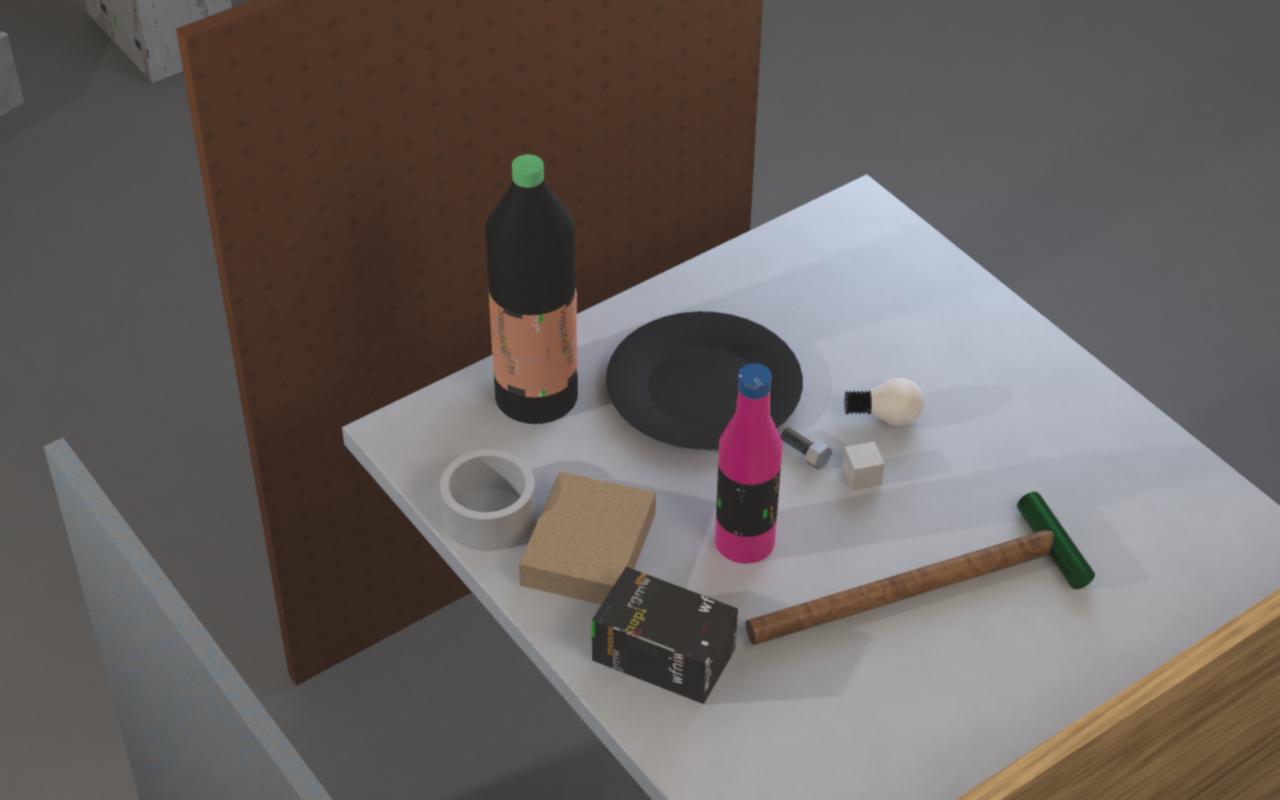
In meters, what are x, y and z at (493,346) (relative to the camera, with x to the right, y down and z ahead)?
(-0.150, -0.055, 2.234)

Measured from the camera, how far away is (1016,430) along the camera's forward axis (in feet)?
7.46

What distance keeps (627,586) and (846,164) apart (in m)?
1.73

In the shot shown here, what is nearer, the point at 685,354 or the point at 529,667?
the point at 685,354

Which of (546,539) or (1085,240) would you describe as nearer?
(546,539)

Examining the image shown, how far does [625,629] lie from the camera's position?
2003mm

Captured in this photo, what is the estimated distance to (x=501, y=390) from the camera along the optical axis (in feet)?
7.42

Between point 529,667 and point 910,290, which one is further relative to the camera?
point 529,667

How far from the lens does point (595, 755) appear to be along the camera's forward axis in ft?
9.15

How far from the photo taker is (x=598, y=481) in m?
2.17

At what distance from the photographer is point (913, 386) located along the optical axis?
88.63 inches

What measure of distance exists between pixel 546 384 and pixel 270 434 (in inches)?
18.09

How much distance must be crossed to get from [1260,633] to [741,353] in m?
0.74

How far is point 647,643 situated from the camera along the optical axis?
1997 mm

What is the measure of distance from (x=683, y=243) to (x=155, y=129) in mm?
1272

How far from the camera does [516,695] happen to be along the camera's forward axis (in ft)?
9.37

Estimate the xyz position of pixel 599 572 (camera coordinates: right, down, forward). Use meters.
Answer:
(-0.039, 0.165, 2.089)
